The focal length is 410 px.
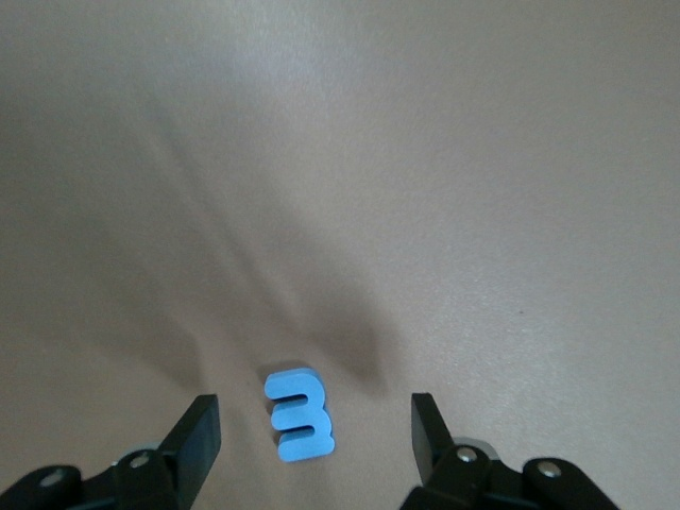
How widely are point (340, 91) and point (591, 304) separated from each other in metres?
0.144

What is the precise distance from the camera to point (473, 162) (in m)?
0.175

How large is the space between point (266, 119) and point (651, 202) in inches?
6.76

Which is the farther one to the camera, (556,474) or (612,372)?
(612,372)

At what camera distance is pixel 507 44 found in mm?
173

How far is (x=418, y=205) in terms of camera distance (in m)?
0.176

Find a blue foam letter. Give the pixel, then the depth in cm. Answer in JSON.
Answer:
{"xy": [299, 413], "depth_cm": 17.1}

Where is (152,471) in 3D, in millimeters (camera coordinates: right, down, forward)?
(-49, 55, 104)

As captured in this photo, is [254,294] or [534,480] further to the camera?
[254,294]

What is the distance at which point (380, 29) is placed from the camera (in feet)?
0.559

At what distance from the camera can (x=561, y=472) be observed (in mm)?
98

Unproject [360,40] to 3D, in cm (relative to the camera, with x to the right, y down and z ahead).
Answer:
(0.8, -9.0, 17.1)

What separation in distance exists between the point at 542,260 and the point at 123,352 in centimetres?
18.5

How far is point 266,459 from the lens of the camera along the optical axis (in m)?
0.180

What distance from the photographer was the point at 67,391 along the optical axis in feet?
0.575

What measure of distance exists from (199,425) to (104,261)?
0.085m

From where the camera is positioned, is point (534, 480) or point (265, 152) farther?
point (265, 152)

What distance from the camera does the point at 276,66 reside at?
17.0 cm
